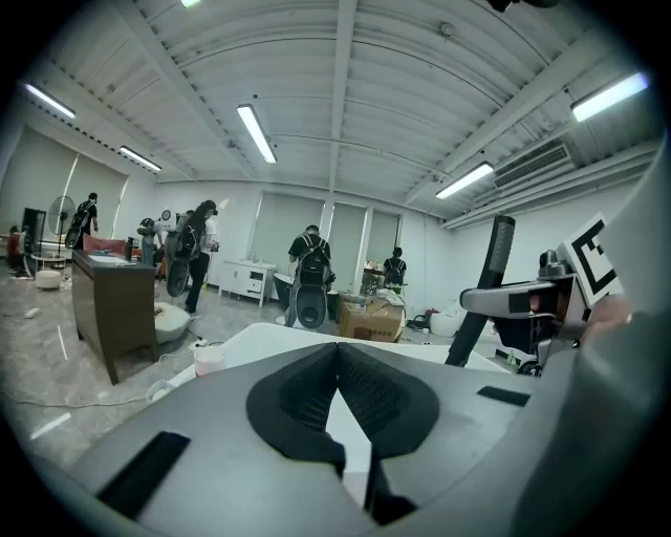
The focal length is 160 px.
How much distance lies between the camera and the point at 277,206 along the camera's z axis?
543.0 cm

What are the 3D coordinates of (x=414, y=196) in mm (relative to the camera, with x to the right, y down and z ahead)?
(2472, -2322, 4666)

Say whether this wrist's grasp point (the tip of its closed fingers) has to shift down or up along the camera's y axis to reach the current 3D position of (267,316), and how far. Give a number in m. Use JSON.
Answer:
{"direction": "down", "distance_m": 1.198}

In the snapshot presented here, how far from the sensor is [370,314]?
322.4 cm

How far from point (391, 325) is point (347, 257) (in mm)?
3123

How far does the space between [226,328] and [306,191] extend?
5054 mm

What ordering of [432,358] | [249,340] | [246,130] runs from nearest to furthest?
[249,340], [432,358], [246,130]

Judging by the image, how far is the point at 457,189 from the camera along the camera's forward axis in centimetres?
325.7

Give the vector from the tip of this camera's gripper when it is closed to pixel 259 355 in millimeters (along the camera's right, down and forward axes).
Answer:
(-620, 621, 939)

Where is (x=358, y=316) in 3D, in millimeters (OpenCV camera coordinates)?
(388, 1017, 3183)

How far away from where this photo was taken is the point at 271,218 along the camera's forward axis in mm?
5398

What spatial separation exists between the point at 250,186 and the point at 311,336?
20.747ft

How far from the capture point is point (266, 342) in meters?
1.16

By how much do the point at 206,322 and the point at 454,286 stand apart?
7912 mm

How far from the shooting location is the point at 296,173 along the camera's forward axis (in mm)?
4920

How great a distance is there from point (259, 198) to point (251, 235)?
1420 millimetres

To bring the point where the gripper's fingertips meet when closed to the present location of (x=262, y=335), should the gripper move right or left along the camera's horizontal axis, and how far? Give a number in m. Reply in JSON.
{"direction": "left", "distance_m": 0.641}

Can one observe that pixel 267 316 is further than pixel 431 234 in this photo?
No

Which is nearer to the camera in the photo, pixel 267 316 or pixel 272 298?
pixel 267 316

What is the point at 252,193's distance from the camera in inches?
206.61

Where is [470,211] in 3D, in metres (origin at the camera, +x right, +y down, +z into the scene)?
(4.602, -1.971, 4.468)

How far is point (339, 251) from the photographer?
5719mm

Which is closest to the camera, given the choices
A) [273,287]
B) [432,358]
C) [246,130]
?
[432,358]

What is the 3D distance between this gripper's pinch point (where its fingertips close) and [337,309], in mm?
4365

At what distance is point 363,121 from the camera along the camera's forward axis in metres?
2.57

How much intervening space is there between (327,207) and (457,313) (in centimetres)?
594.3
